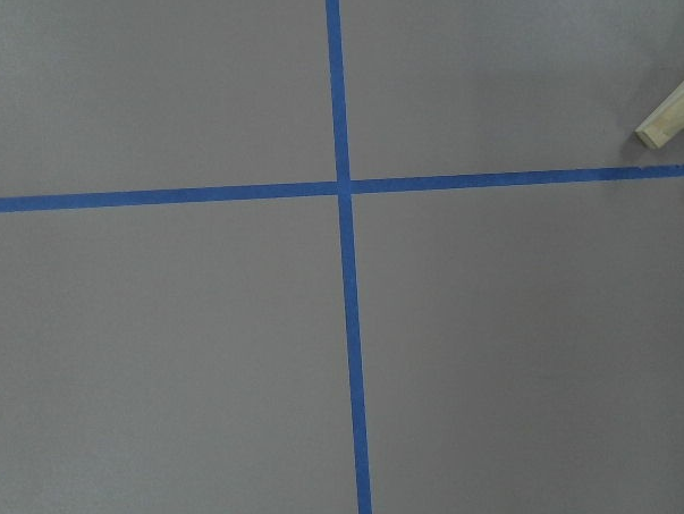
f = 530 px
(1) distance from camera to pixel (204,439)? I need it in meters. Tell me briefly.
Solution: Looks like 0.379 m.
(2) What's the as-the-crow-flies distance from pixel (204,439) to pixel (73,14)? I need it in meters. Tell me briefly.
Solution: Just about 0.313 m.
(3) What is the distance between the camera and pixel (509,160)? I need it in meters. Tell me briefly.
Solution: 0.399 m, roughly.
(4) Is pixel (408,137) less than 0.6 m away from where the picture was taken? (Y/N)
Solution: Y
